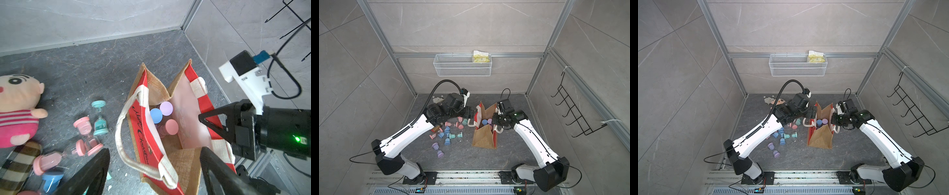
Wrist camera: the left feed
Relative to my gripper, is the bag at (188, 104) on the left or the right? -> Right
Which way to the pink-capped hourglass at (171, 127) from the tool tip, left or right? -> Right
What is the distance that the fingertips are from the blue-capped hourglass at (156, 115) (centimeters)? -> 22.4 cm
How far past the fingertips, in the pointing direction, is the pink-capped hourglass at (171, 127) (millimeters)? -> 192 mm
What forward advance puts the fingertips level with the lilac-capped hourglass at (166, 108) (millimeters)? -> 218 mm
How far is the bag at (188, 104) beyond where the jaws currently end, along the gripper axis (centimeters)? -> 18.0 cm
